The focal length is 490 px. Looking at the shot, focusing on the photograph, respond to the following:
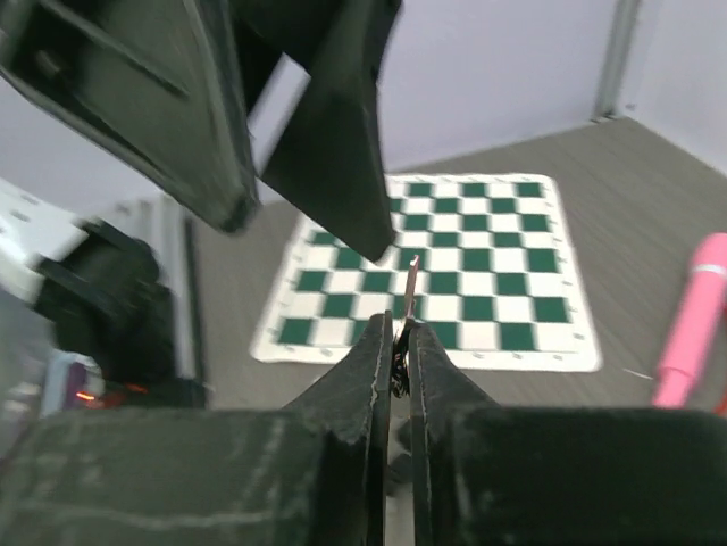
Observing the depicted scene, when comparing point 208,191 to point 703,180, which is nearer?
point 208,191

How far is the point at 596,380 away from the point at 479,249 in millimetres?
206

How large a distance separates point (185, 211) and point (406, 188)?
306 millimetres

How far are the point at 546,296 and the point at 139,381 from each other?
40.4 centimetres

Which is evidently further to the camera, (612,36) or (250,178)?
(612,36)

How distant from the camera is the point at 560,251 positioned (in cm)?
55.1

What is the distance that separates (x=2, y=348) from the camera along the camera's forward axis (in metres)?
0.541

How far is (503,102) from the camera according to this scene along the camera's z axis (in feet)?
2.584

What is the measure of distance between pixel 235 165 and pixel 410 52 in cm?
64.7

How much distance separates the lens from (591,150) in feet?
2.336

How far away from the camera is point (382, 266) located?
568 mm

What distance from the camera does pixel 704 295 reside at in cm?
43.9

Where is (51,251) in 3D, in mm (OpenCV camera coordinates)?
(-228, -15, 383)

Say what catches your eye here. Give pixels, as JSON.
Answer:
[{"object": "key", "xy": [412, 284]}]

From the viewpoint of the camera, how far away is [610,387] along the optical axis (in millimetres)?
418

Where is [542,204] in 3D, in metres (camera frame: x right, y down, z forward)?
(0.235, -0.090, 0.624)

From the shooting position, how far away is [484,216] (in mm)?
618

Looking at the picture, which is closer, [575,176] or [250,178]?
[250,178]
